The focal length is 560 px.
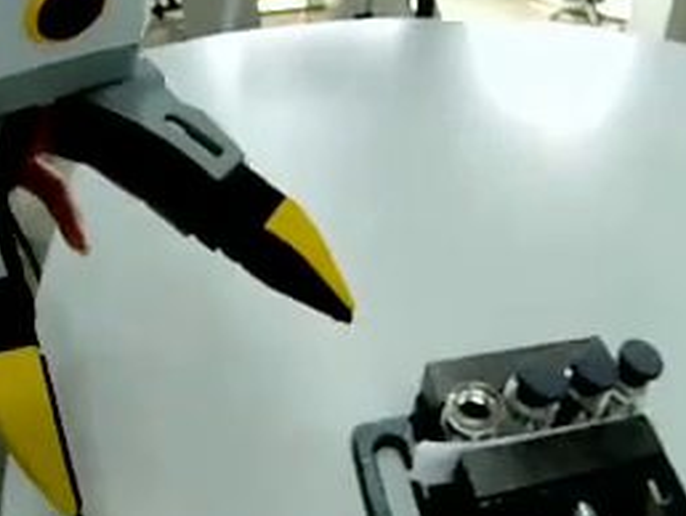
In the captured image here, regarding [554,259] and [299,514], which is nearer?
[299,514]

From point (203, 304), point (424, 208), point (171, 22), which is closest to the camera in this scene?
point (203, 304)

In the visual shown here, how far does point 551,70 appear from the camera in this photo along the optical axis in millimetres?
630

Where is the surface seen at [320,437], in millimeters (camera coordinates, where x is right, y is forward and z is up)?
(-10, 234, -77)

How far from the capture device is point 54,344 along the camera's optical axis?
0.918 feet

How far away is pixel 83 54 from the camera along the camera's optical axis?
0.163m

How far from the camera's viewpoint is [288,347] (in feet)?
0.907

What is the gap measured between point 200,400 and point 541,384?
0.154 meters

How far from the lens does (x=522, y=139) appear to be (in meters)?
0.465

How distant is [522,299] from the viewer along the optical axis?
0.306 m

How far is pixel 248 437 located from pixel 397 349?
86mm

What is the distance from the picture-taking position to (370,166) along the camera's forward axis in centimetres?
41.9

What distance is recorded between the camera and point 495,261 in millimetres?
331

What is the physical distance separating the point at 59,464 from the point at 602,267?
317 mm

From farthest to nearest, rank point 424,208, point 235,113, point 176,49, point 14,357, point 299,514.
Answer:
point 176,49
point 235,113
point 424,208
point 299,514
point 14,357

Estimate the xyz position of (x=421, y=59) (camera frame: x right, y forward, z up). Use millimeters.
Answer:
(90, 626, 233)

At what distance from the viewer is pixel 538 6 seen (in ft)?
13.825

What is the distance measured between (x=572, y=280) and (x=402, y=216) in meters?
0.115

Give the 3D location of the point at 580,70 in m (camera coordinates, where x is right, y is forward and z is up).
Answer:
(0.295, 0.643, 0.248)

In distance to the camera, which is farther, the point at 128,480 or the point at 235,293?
the point at 235,293

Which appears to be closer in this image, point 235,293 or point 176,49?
point 235,293

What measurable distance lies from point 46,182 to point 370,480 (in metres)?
0.191

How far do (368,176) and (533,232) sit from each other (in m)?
0.123
